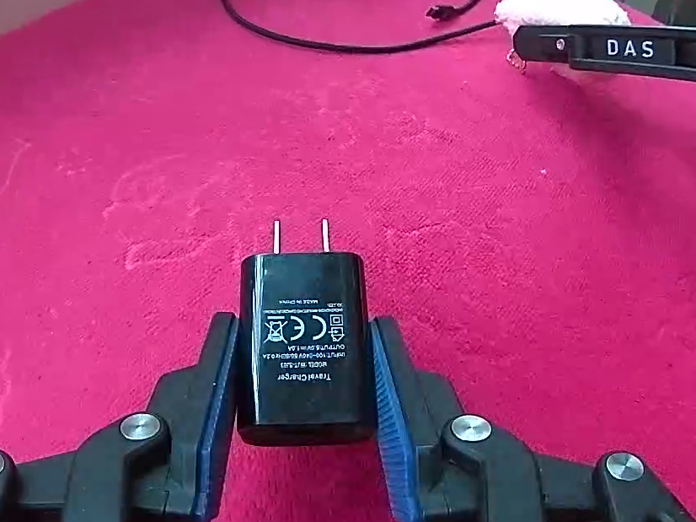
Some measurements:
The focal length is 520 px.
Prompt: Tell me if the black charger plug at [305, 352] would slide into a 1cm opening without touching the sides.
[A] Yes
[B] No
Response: B

